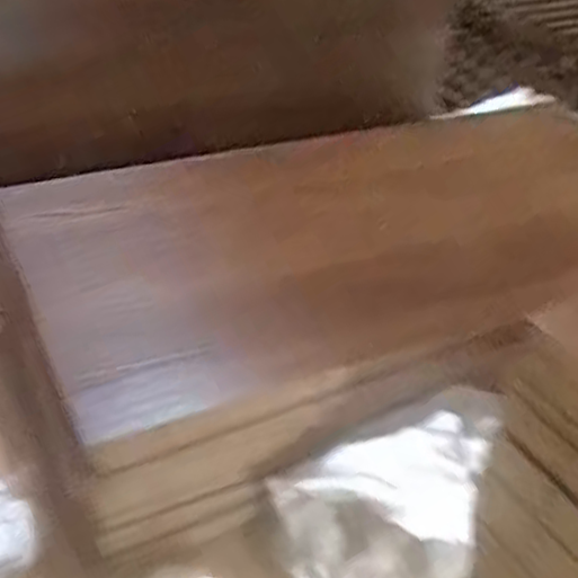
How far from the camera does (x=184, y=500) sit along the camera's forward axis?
0.659m

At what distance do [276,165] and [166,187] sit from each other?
125 millimetres

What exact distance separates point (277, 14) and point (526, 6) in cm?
206.2

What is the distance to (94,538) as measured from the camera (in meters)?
0.631

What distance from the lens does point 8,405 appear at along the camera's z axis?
83.7 centimetres

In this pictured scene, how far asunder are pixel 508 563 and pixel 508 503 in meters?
0.047

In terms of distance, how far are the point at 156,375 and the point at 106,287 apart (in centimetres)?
11.7

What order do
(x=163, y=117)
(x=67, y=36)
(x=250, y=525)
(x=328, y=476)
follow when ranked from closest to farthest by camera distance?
(x=328, y=476) → (x=250, y=525) → (x=67, y=36) → (x=163, y=117)

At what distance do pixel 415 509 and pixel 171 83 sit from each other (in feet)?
2.181

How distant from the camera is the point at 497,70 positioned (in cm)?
276.8

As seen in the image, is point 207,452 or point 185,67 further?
point 185,67

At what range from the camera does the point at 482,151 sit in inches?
35.66

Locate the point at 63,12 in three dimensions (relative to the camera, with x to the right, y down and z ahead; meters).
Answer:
(-0.248, -0.304, 0.882)

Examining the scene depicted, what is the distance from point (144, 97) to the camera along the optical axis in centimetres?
103.9

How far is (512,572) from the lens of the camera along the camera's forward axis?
0.529 meters

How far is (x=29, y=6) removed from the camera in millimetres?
860

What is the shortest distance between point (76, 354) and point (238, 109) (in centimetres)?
53.9

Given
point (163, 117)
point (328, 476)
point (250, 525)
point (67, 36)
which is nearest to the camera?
point (328, 476)

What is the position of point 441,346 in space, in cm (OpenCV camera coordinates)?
(13.0, 4.9, 68.1)

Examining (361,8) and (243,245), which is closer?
(243,245)

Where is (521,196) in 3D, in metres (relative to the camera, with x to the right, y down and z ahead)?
(0.249, -0.099, 0.844)

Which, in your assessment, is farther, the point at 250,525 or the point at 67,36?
the point at 67,36

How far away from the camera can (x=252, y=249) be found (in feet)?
2.455
